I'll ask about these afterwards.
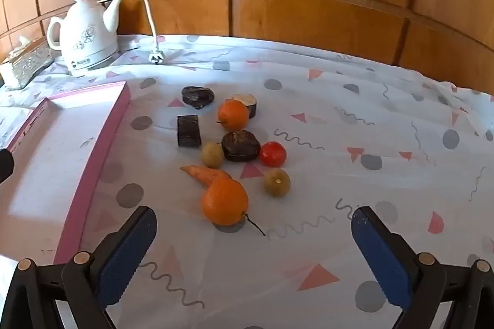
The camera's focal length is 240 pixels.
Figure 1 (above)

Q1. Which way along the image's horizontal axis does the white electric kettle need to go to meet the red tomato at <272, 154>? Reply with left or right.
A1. Right.

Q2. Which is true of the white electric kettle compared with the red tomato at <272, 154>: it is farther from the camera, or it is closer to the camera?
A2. Farther.

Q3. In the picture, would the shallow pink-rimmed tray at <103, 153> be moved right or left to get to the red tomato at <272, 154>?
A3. Right.

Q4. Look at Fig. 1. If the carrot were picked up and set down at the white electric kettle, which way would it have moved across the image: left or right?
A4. Left.

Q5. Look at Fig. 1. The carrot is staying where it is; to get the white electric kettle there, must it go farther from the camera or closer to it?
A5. Closer.

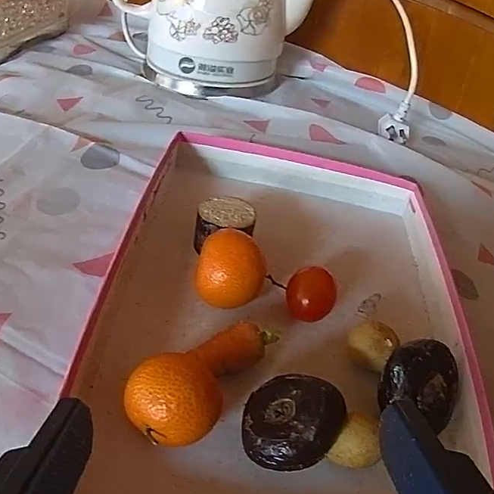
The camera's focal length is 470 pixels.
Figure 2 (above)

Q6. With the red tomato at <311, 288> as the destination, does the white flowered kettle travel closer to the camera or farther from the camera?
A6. Closer.

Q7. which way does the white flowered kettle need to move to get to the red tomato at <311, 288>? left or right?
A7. Right.

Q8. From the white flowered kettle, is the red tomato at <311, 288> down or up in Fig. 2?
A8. Down.

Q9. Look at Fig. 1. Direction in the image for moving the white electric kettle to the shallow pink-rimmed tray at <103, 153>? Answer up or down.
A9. Down.

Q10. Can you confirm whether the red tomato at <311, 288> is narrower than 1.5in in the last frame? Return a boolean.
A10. True

